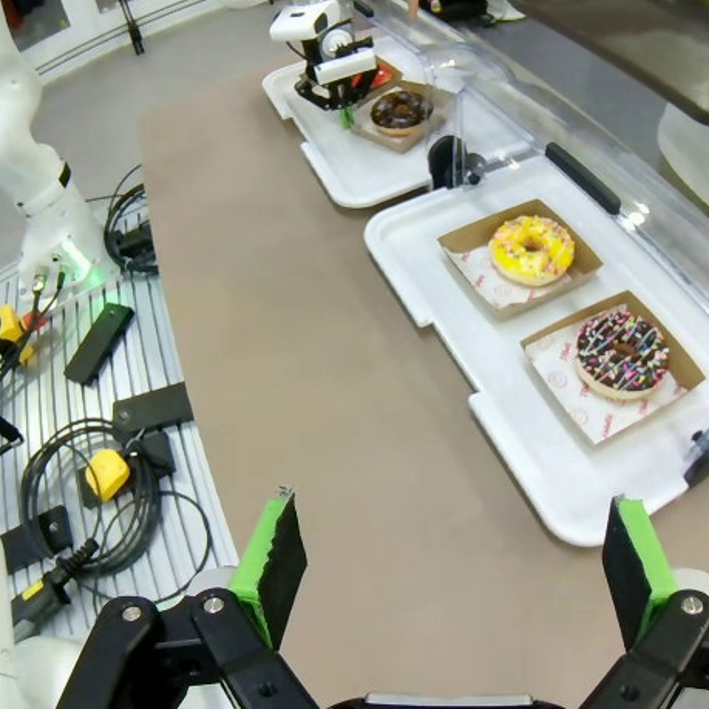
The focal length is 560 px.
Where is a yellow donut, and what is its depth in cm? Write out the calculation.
Position in the image: (533, 249)
Endpoints: (491, 251), (573, 251)
Span in the image = 573 - 491 = 82 px
Physical span ≈ 9.2 cm
Distance from the camera = focal length · physical span / span in the image = 560 · 9.2 / 82 = 62.8 cm
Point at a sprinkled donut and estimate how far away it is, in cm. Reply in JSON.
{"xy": [623, 352], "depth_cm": 51.9}
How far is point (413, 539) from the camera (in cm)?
47.6
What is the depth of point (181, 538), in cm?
63.2
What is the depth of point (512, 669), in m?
0.41
